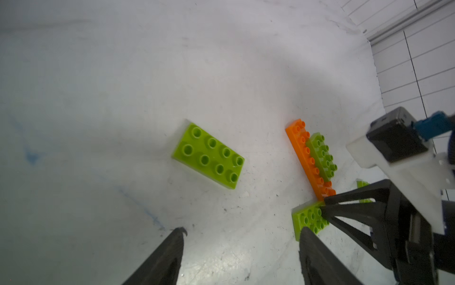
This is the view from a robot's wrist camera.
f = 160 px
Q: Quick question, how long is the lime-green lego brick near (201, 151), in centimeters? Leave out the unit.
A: 6.3
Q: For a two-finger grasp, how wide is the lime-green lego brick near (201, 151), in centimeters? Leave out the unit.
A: 3.2
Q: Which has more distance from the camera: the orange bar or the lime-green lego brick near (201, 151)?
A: orange bar
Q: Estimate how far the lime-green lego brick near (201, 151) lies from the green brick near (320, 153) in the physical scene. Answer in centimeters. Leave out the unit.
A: 17.7
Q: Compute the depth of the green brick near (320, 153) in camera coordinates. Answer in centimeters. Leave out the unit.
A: 22.9
